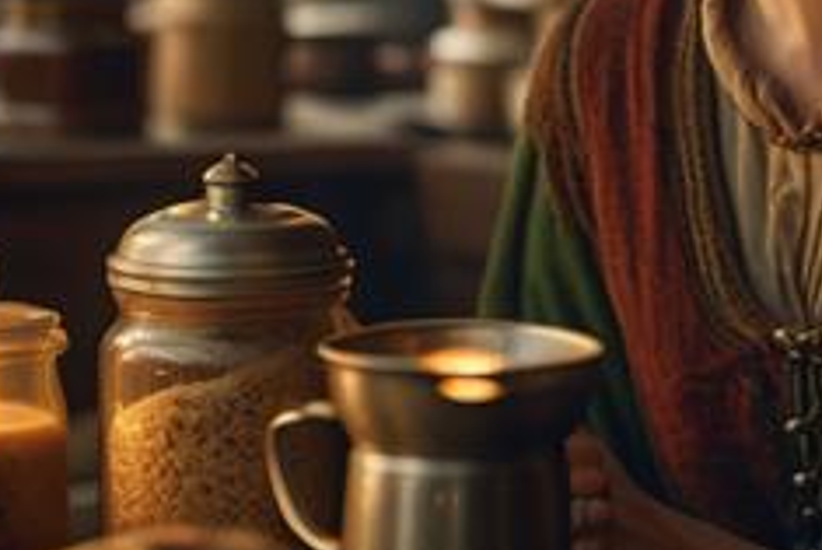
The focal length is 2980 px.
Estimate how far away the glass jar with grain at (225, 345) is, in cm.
158.8
